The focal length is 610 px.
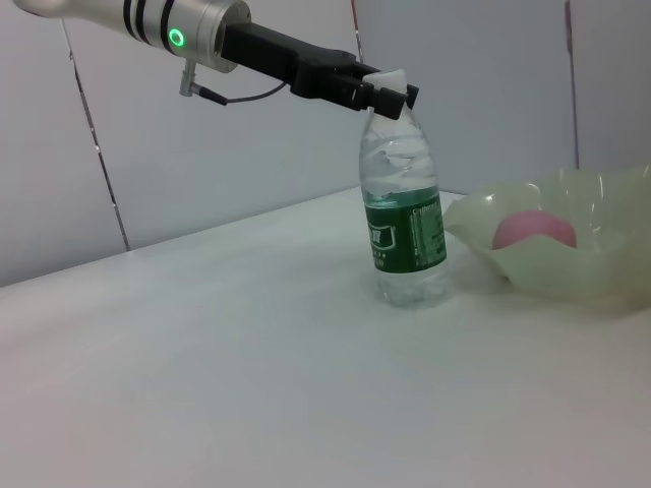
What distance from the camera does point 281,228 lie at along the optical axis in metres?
0.817

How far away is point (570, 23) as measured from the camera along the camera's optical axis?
0.597 m

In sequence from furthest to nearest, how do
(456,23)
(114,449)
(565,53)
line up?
(456,23) > (565,53) > (114,449)

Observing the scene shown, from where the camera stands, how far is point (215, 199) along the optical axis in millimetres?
894

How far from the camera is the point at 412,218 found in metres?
0.461

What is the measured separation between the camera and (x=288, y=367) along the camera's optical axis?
0.435m

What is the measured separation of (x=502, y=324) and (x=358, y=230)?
328 millimetres

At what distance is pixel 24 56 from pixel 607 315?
0.703m

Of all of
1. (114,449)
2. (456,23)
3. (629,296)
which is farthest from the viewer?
(456,23)

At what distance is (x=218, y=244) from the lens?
2.597 ft

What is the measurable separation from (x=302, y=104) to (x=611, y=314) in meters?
0.606

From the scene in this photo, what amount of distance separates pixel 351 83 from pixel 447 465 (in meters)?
0.272

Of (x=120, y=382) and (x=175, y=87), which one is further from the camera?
(x=175, y=87)

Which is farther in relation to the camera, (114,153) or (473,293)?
(114,153)

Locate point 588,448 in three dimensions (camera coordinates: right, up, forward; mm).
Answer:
(124, -99, 301)

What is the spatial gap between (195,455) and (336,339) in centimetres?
14.8

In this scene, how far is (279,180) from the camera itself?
3.056ft

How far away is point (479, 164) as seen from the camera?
0.774 metres

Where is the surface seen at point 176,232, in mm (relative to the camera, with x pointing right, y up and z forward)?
(-222, 19, 879)

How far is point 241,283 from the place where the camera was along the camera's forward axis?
2.063ft

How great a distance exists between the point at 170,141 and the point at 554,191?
0.513 metres

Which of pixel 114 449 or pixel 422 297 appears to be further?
pixel 422 297

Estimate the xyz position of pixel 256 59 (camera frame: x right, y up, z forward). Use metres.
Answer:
(-0.057, 0.142, 0.470)
